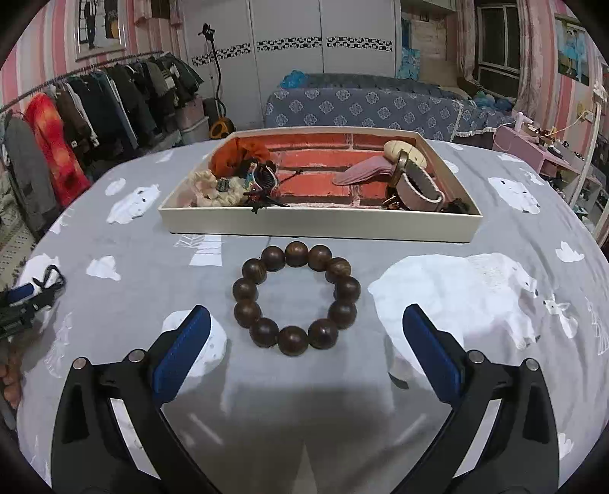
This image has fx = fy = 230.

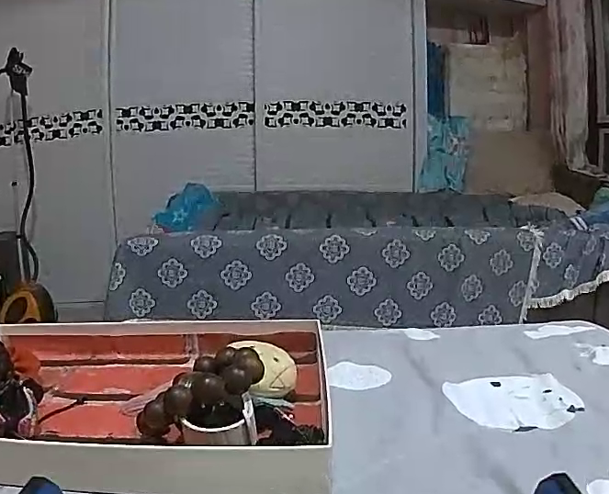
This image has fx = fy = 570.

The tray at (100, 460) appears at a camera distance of 29.3 cm.
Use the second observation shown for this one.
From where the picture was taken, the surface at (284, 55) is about 351.2 cm away.
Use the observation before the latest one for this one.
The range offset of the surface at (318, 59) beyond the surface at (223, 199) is 227.2 cm.
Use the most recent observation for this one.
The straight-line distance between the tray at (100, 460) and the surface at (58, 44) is 371.4 cm.
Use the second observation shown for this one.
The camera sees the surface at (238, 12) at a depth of 343.6 cm.
